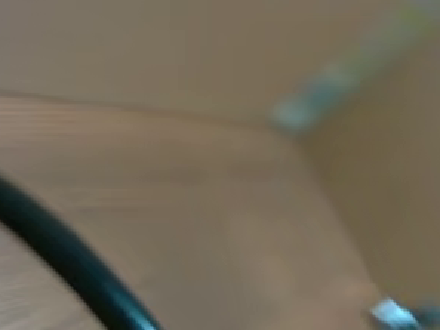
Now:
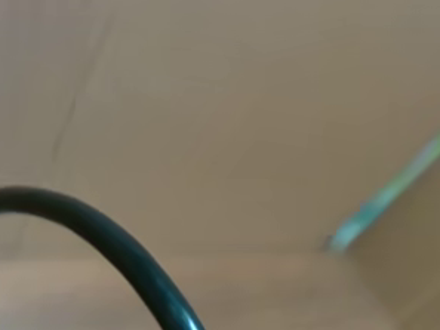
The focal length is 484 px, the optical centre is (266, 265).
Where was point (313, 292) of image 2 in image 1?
[267, 172]
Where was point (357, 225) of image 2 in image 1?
[311, 108]
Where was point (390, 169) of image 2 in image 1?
[359, 47]
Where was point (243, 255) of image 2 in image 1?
[200, 123]
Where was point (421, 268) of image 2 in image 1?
[372, 159]
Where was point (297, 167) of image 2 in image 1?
[279, 25]
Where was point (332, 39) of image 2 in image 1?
out of view
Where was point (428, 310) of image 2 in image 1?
[374, 201]
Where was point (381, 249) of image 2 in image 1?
[332, 136]
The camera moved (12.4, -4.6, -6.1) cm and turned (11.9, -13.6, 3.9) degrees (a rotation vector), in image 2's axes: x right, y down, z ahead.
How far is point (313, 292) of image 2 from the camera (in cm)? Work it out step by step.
Same point in image 1: (267, 172)
Lens distortion: small
Without the rotation = (267, 172) rotated by (-11.9, 13.6, -3.9) degrees = (380, 269)
Disparity in x = 380 - 313 = 67 px
Pixels from centre = 380 - 266 = 114 px
Depth = (focal length * move right - pixels from centre * move ahead) / disparity = (484 * 12.4 - 114 * (-6.1)) / 67 = (6001.6 - (-695.4)) / 67 = 6697 / 67 = 100.0 cm
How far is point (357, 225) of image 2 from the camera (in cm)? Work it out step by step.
Same point in image 1: (311, 108)
Lens distortion: small
Without the rotation = (311, 108) rotated by (-11.9, 13.6, -3.9) degrees = (420, 202)
Disparity in x = 420 - 357 = 63 px
Pixels from centre = 420 - 266 = 154 px
Depth = (focal length * move right - pixels from centre * move ahead) / disparity = (484 * 12.4 - 154 * (-6.1)) / 63 = (6001.6 - (-939.4)) / 63 = 6941 / 63 = 110.2 cm
